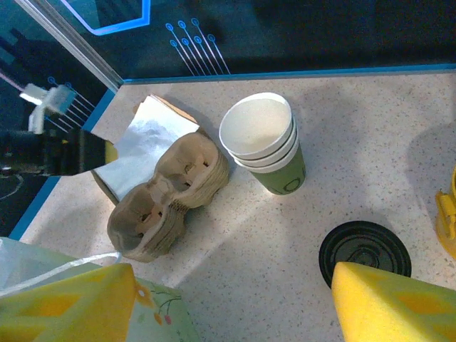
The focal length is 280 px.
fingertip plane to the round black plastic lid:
179 mm.
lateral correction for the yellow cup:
Right.
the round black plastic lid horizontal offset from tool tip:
Right by 150 mm.
